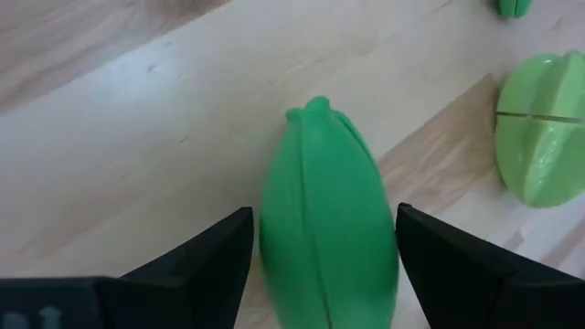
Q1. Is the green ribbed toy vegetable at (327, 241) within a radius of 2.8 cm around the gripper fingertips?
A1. Yes.

